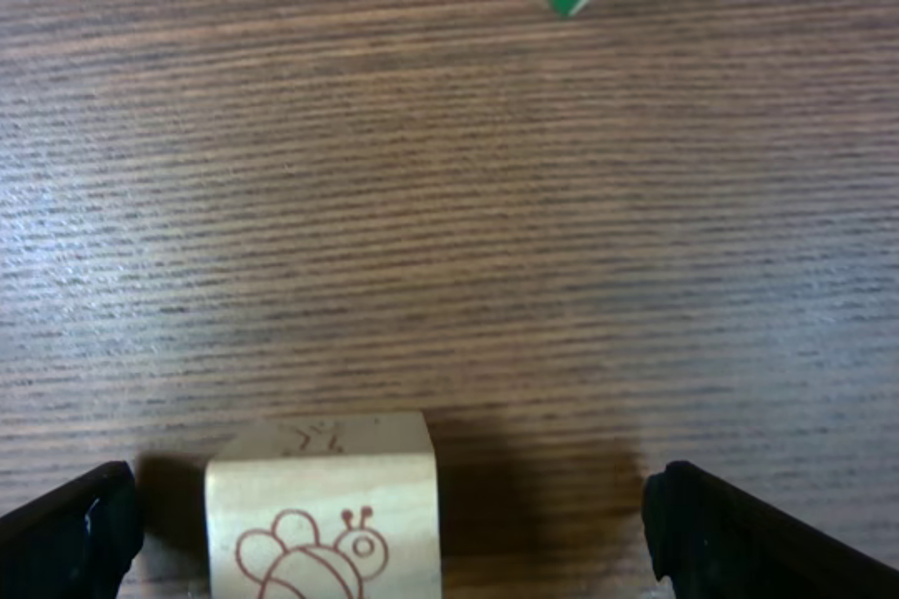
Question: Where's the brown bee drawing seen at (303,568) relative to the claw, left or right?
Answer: left

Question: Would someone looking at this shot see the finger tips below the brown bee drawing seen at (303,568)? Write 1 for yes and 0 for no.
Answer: 0

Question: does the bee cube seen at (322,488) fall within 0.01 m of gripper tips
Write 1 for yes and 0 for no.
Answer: 0

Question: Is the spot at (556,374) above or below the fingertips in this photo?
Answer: above

